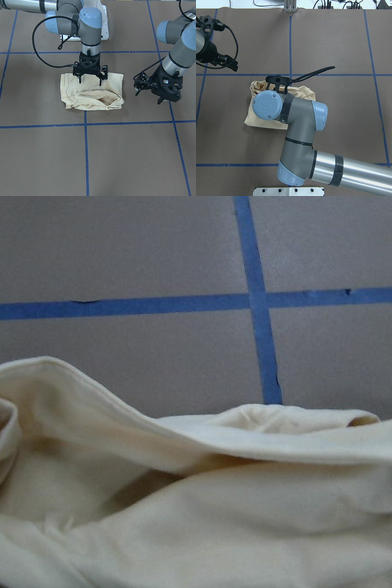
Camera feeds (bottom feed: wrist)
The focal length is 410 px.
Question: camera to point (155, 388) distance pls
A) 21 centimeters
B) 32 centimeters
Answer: A) 21 centimeters

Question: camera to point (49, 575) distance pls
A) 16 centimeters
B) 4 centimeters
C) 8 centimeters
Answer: A) 16 centimeters

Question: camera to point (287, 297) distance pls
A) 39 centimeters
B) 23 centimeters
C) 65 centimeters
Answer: B) 23 centimeters

